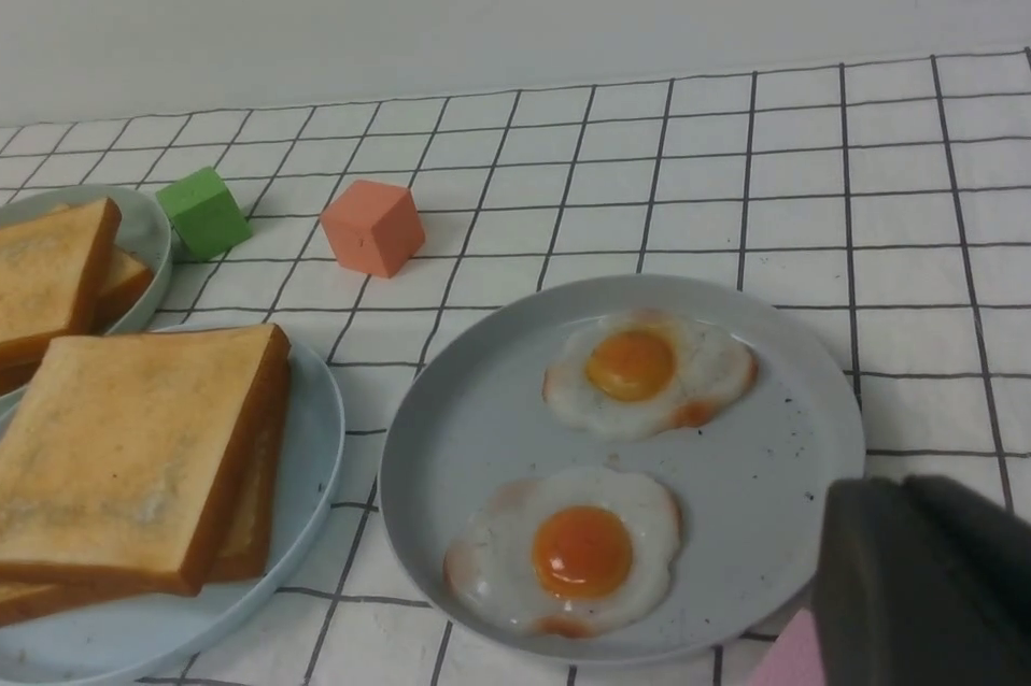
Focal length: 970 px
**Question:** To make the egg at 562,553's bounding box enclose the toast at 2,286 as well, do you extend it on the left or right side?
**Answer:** left

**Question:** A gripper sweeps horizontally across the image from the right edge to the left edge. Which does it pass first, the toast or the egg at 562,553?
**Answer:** the egg

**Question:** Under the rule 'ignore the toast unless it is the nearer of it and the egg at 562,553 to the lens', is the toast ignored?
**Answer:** yes

